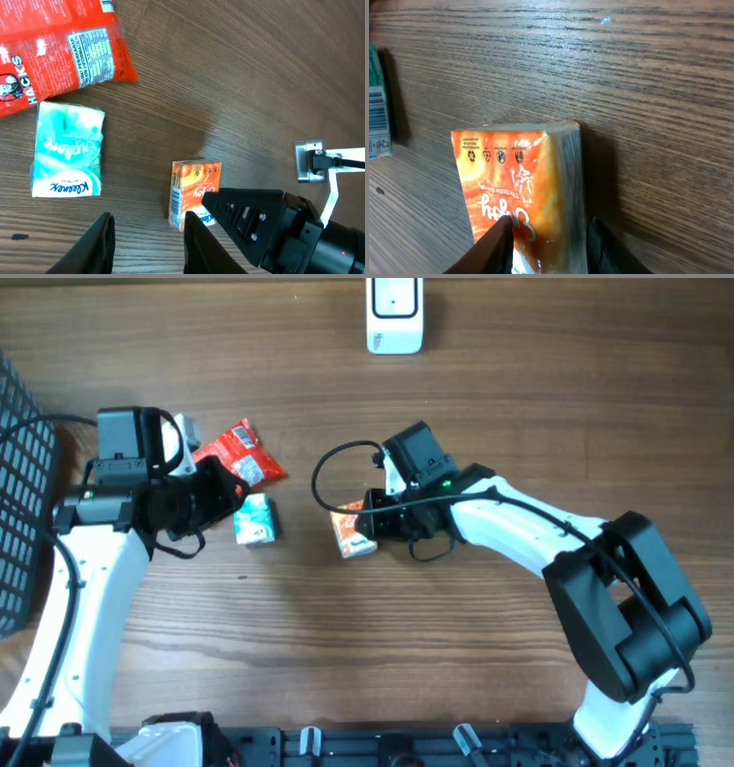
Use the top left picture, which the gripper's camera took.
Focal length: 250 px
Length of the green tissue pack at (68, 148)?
approximately 0.072m
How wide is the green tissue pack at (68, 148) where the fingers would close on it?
approximately 0.050m
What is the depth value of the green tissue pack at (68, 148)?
approximately 0.188m
